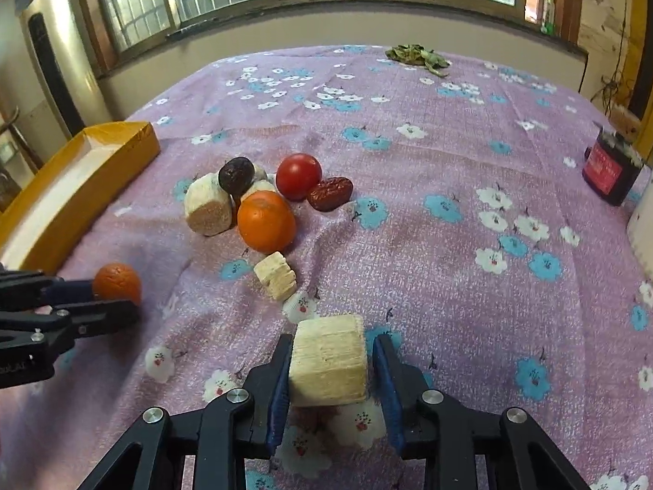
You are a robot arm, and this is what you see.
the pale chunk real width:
2.7 centimetres.
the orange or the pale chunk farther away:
The orange.
